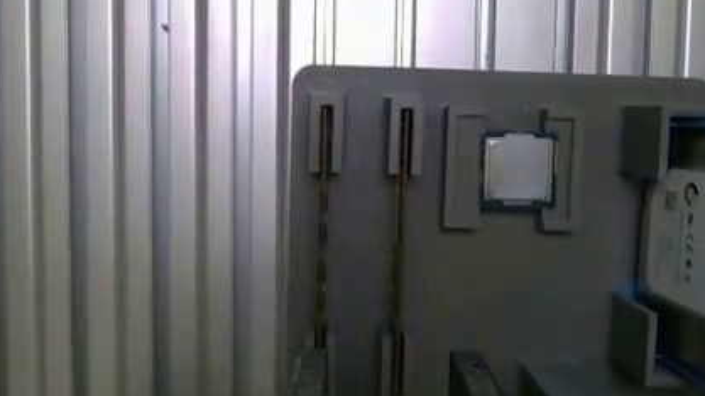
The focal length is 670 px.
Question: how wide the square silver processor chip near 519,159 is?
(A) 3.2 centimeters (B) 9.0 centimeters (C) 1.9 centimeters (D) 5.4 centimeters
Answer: (A) 3.2 centimeters

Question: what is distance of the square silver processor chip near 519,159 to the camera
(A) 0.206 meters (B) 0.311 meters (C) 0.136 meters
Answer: (B) 0.311 meters

